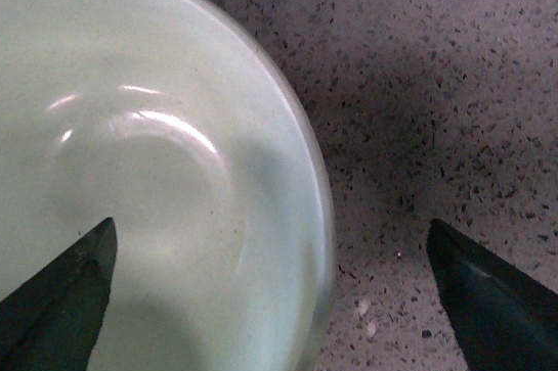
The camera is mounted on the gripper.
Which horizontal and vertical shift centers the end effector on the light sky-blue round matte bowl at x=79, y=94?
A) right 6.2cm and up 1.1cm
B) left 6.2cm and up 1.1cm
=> B
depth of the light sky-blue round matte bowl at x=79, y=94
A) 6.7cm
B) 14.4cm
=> B
